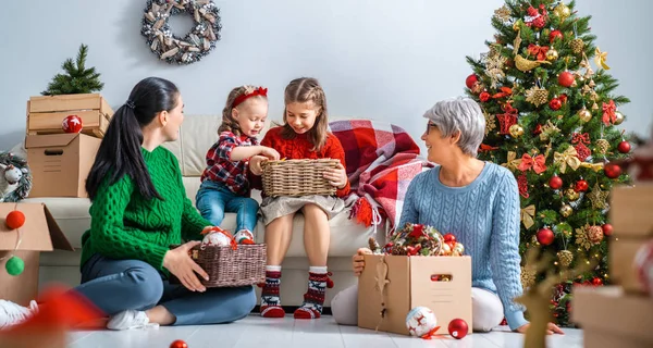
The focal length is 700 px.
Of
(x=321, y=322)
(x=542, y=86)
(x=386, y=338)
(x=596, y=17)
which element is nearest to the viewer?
(x=386, y=338)

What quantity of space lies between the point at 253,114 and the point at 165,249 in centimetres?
99

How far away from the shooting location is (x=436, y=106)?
7.86 feet

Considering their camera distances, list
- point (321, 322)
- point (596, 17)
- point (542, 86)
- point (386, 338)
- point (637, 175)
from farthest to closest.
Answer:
1. point (596, 17)
2. point (542, 86)
3. point (321, 322)
4. point (386, 338)
5. point (637, 175)

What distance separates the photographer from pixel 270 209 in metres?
2.84

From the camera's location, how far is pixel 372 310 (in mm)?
2336

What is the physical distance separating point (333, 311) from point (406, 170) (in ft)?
2.81

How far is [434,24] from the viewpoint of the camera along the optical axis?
13.4ft

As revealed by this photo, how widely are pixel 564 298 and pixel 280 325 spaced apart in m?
1.18

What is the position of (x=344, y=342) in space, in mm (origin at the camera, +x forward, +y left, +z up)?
(2012, -52, -483)

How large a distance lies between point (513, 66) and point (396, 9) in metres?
1.18

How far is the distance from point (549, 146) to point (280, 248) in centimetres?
121

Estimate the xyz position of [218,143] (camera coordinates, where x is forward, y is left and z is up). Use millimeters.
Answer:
(3053, 472, 135)

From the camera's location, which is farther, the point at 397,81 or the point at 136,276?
the point at 397,81

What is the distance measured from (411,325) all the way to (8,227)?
4.60 ft

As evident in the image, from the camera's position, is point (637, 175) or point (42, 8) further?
point (42, 8)

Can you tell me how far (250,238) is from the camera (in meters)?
2.48

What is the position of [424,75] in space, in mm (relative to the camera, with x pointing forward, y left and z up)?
(4078, -574, 574)

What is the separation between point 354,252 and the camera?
288cm

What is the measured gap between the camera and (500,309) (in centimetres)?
229

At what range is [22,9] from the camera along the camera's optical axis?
4160 mm

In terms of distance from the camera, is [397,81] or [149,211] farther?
[397,81]

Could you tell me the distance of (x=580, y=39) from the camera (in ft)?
10.0
